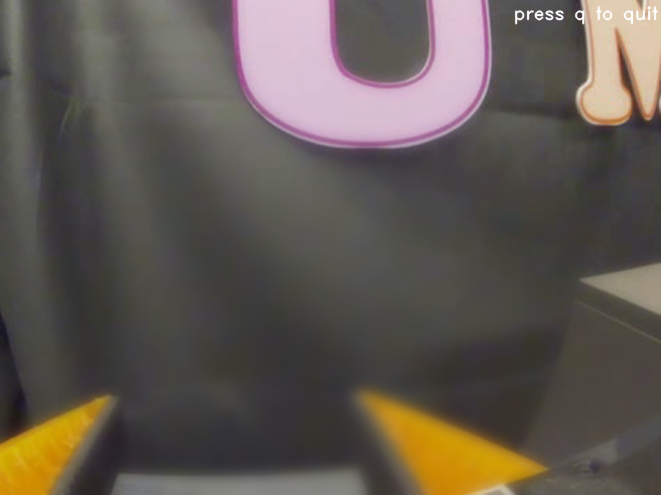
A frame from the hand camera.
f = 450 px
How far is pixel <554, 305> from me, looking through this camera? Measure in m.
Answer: approximately 0.529m
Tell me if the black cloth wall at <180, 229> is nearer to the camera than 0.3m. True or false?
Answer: false
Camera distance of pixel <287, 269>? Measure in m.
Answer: approximately 0.462m
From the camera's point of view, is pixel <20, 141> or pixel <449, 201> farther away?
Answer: pixel <449, 201>
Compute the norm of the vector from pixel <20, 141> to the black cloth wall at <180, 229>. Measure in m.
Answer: approximately 0.184m
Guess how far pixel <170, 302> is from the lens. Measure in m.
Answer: approximately 0.440m
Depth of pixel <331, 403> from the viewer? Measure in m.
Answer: approximately 0.508m
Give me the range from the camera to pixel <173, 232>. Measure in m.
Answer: approximately 0.426m
